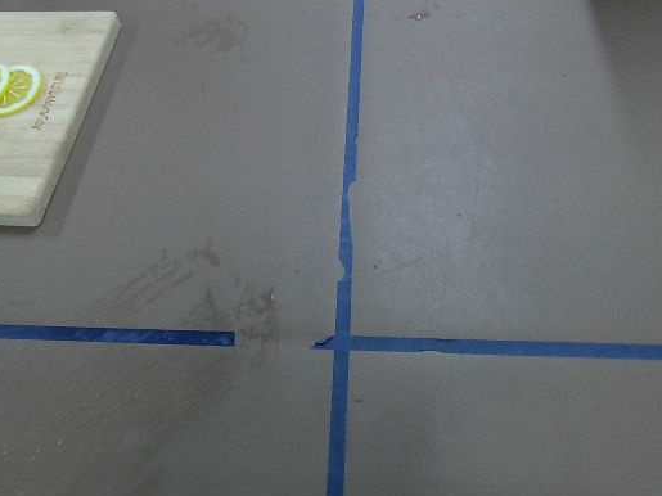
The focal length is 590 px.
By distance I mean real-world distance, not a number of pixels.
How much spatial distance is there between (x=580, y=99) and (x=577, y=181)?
85mm

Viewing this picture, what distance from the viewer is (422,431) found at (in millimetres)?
357

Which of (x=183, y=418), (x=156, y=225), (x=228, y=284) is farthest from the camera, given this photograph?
(x=156, y=225)

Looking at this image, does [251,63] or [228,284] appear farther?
[251,63]

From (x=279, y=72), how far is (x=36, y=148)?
21.3cm

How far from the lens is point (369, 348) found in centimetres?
38.5

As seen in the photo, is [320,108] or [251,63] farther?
[251,63]

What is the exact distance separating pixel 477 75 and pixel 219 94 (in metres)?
0.222

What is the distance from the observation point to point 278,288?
411 mm

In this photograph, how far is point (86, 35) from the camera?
53.7 centimetres

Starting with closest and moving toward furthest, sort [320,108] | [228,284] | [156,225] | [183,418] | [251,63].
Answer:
[183,418], [228,284], [156,225], [320,108], [251,63]

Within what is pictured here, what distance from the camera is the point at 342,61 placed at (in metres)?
0.525

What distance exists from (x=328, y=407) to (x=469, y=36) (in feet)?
1.159

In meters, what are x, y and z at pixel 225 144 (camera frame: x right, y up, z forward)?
(-0.086, 0.085, 0.482)

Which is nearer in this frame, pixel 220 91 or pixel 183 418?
pixel 183 418

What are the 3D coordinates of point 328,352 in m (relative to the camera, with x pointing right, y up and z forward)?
(-0.002, -0.068, 0.385)

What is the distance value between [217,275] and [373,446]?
0.516 feet

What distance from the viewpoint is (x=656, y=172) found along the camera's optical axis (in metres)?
0.444

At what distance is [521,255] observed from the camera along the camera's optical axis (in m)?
0.415

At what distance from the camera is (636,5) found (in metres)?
0.539

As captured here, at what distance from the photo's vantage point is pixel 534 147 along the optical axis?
463 millimetres

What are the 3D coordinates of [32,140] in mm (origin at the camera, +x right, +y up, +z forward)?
(-244, 88, 473)

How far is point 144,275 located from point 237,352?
94mm
